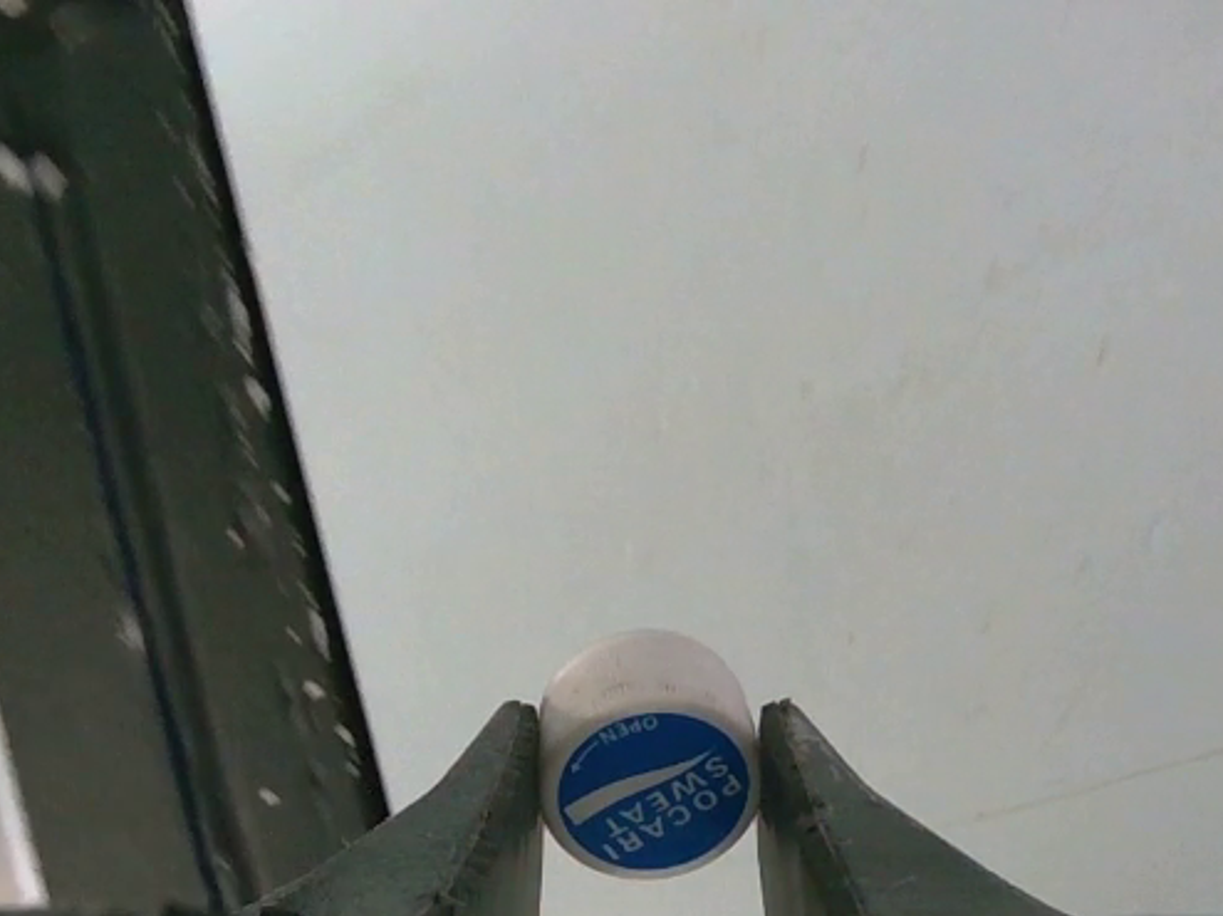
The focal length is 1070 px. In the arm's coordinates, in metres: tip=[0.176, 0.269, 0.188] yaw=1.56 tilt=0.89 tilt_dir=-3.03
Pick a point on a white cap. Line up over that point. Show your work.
White cap: at (644, 711)
Going straight down, the gripper lands at: (652, 723)
Offset right in the image ≈ 0.003 m
Offset up in the image ≈ 0.004 m
Image right, in the arm's axes = (cos(yaw), sin(yaw)) = (cos(1.56), sin(1.56)) = (0.011, 1.000)
Image up, in the arm's axes = (-sin(yaw), cos(yaw)) = (-1.000, 0.011)
Move = offset right × image right + offset up × image up = 0.003 × (0.011, 1.000) + 0.004 × (-1.000, 0.011) = (-0.004, 0.003) m
Target = tip + move = (0.176, 0.269) + (-0.004, 0.003) = (0.172, 0.272) m
Distance to move = √((-0.004)² + 0.003²) = 0.005 m
Lined up before the move (within 0.02 m)? 0.005 < 0.02, so yes
